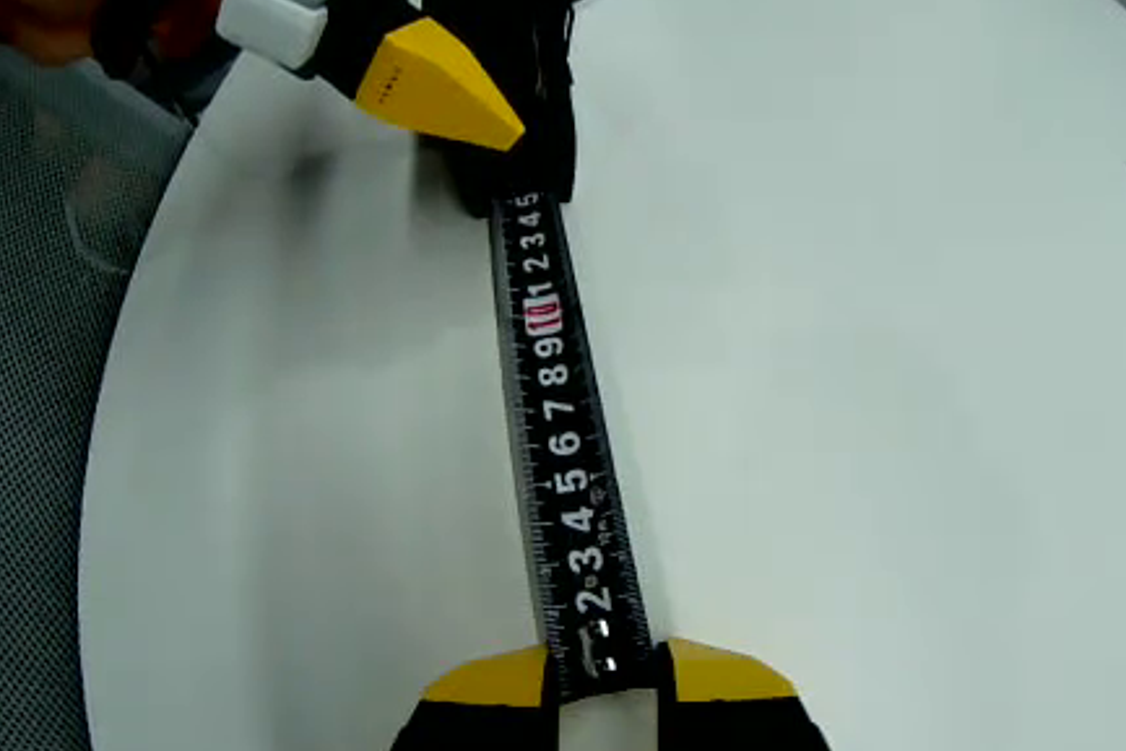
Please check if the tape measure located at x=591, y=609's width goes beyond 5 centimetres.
no
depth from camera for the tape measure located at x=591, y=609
~11.4 centimetres
